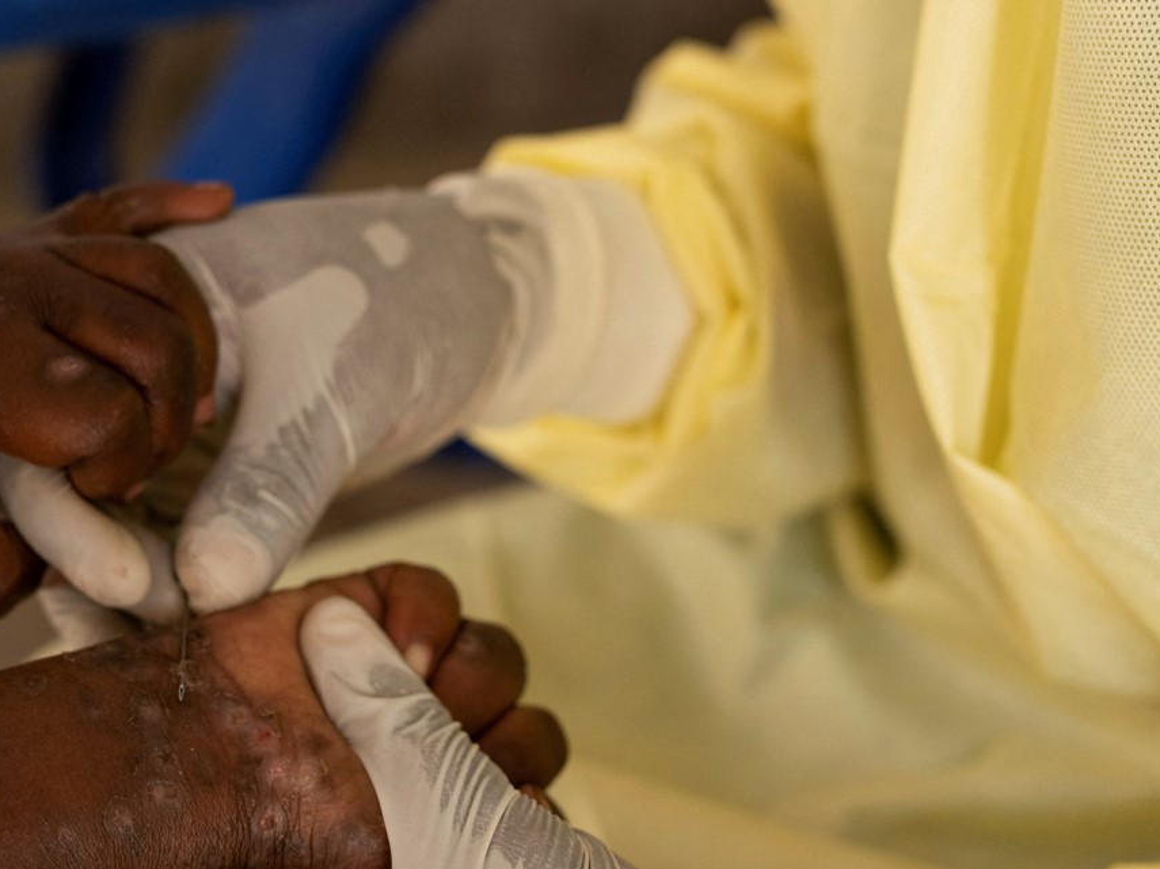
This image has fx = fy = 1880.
Width of the glove cuff at x=575, y=296 please. (Unit: centimetres) Just the number.
=> 6.0
Let me know the depth of the white latex glove at x=369, y=366. (Unit: centimetres) Just the number.
=> 37.5
What does the yellow gown sleeve at x=738, y=296 measure across (centimetres)? Just the number.
=> 10.5
What's the range from the camera to the yellow gown sleeve at x=738, y=296 (centimetres)? Just the number.
=> 41.7
